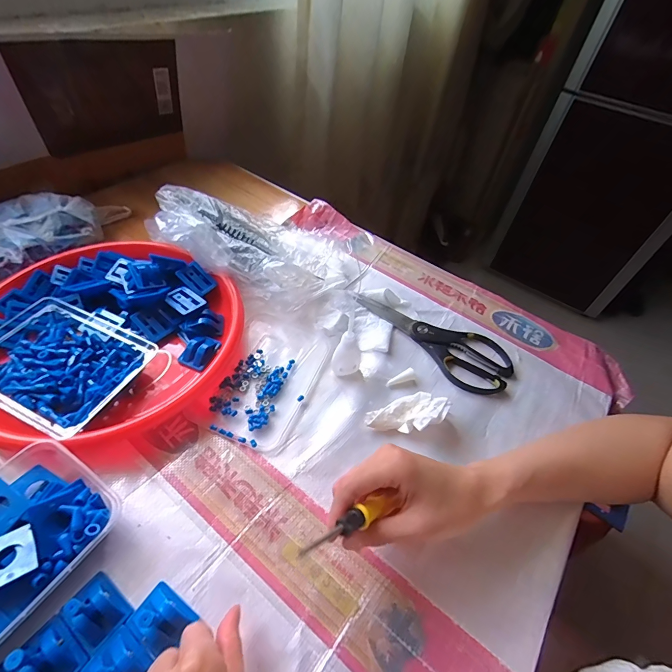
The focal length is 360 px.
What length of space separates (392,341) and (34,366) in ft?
1.336

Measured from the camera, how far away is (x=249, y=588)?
0.297 meters

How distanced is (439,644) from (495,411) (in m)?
0.237

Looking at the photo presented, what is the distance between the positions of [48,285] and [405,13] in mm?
1147

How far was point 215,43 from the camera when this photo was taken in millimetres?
715

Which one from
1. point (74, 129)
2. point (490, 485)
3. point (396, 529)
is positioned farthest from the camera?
point (74, 129)

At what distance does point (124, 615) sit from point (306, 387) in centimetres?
24.8

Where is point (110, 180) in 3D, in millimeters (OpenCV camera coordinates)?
(-428, -295, 681)

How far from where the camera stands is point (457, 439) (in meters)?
0.393

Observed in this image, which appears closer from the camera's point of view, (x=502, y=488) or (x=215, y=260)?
(x=502, y=488)

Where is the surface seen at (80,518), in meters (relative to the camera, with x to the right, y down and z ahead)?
(-0.208, 0.149, 0.293)

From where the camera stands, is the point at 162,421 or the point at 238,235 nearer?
the point at 162,421

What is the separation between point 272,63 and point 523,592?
1053 mm

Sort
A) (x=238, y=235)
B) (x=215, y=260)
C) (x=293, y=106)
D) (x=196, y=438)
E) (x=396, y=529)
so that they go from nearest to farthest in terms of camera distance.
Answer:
(x=396, y=529) → (x=196, y=438) → (x=215, y=260) → (x=238, y=235) → (x=293, y=106)

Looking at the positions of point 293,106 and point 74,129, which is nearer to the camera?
point 74,129

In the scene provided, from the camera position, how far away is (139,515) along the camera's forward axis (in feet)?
1.065

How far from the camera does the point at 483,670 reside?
0.272 metres

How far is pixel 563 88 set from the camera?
1.485 metres

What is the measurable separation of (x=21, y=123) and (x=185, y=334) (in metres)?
0.451

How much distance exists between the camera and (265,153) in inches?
38.95

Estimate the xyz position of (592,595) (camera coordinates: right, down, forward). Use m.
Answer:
(0.672, 0.680, 0.944)

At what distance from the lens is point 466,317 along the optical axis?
52.7 centimetres

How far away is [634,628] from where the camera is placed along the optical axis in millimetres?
888
